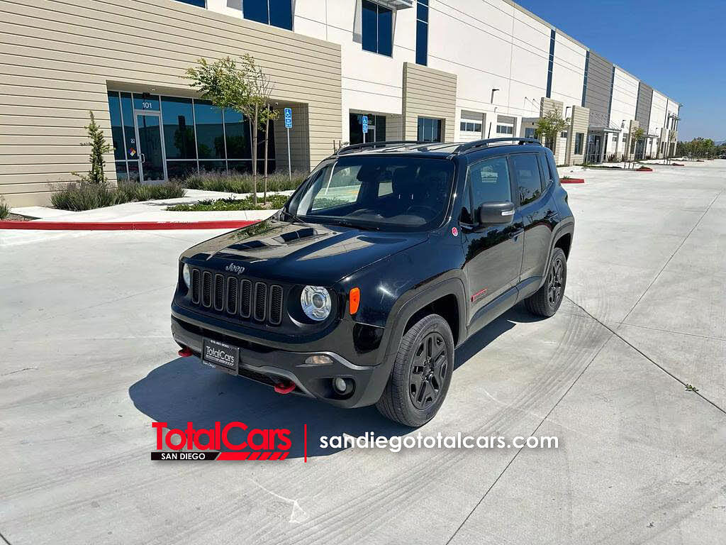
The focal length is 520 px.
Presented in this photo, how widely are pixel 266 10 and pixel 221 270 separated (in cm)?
2061

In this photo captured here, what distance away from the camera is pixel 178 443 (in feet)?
11.0

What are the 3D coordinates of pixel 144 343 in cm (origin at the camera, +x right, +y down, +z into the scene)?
(-213, 69, 504)

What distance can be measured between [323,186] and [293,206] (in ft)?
1.05

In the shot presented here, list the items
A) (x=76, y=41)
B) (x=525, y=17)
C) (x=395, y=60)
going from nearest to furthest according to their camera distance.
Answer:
1. (x=76, y=41)
2. (x=395, y=60)
3. (x=525, y=17)

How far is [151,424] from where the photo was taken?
3561 millimetres

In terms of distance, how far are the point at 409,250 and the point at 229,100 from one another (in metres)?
12.8

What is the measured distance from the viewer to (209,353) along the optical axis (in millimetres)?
3330

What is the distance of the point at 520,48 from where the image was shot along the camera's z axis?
1561 inches

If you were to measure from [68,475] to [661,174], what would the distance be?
144 ft

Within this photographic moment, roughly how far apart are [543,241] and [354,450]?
9.61ft

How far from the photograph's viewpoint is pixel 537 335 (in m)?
5.23

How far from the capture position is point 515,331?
534 cm

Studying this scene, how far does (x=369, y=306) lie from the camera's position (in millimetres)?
2953

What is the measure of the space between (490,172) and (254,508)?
3135 millimetres

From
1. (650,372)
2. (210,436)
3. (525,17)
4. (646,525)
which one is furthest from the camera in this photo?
(525,17)

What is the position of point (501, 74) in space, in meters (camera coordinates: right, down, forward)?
(10.11, -14.46, 37.72)

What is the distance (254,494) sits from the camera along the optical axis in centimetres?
289

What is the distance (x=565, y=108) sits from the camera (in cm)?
5056

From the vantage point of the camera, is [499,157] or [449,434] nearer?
[449,434]

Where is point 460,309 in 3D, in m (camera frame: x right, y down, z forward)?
(0.70, 0.26, 3.69)

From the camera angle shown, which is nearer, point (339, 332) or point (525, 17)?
point (339, 332)

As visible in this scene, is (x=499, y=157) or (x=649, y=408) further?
(x=499, y=157)
